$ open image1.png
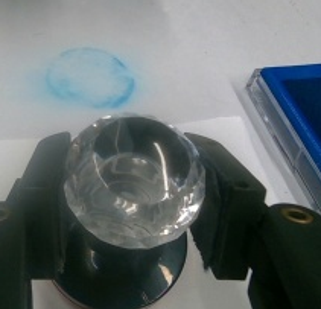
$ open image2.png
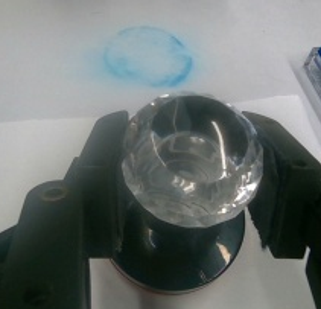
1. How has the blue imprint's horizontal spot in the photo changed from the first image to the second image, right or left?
Right.
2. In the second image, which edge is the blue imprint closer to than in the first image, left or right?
Right.
